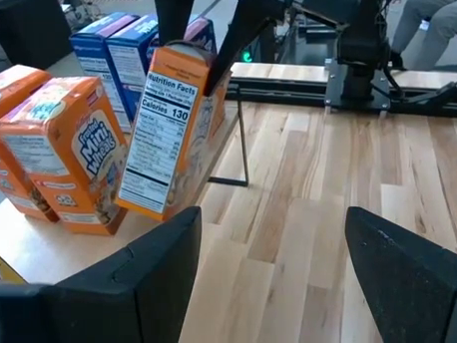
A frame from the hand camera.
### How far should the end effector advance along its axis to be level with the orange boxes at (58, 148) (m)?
0.115 m

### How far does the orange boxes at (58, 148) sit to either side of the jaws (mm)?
Left 141 mm

